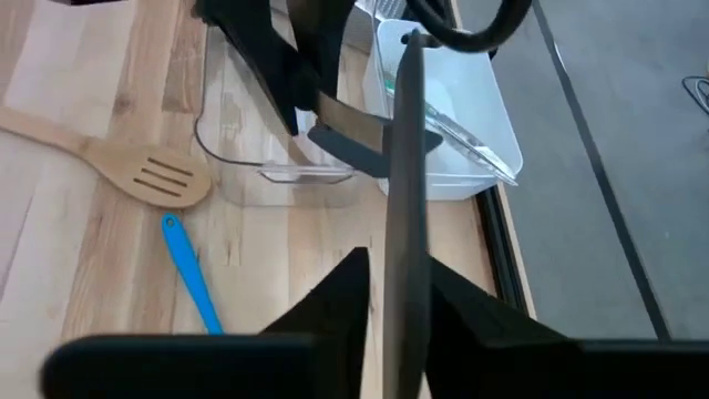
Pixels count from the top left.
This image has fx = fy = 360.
Operator: Is pixel (551, 60) less than 4000 millimeters away from where the picture was taken?
Robot: Yes.
Operator: distance camera pixel (619, 102)
A rough figure will do.
Robot: Approx. 2180 millimeters.
Operator: Could you check which is nearer to the camera, pixel (157, 183) or pixel (481, 319)?
Robot: Pixel (481, 319).
Operator: please estimate depth for pixel (582, 37)
A rough figure will do.
Robot: Approx. 2359 millimeters.
Operator: How far back from the lens is pixel (50, 348)? A rough figure will do.
Robot: Approx. 272 millimeters.
